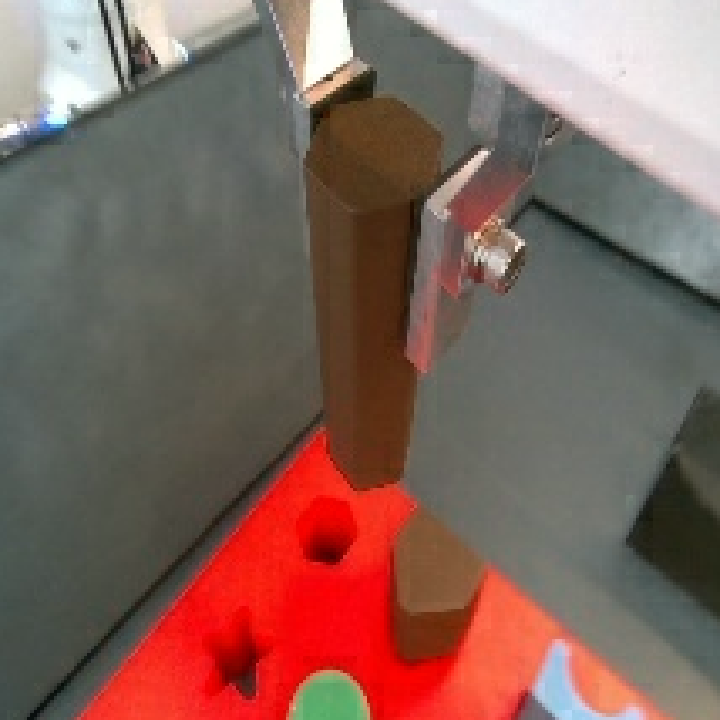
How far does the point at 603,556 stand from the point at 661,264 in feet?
0.820

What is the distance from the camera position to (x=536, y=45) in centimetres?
7.4

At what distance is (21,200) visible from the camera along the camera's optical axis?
11.92 inches

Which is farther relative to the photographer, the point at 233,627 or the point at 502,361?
the point at 502,361

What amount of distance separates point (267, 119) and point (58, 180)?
0.149 meters

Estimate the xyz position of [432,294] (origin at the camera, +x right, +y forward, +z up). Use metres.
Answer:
(0.017, 0.126, 0.012)

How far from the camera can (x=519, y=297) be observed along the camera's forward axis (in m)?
0.487

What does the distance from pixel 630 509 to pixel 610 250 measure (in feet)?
0.758

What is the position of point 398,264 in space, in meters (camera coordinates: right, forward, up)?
(0.009, 0.128, 0.017)

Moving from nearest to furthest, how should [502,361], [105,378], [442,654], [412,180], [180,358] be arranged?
[412,180] < [442,654] < [105,378] < [180,358] < [502,361]

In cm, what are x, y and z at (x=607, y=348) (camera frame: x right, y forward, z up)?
(21.0, 45.3, 0.7)

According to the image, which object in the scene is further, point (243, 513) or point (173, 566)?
point (243, 513)

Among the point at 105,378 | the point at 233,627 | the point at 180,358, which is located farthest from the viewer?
the point at 180,358

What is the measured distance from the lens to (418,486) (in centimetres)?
37.6

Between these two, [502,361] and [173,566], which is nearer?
[173,566]

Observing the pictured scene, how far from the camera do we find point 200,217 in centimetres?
36.2

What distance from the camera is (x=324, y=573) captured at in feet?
0.938

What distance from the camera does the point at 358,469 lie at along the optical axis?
0.182 metres

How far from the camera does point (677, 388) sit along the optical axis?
42.8cm

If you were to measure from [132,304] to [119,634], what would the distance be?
15.5 centimetres

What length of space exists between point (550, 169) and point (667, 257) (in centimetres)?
13.0

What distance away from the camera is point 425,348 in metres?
0.137

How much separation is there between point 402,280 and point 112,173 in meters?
0.272
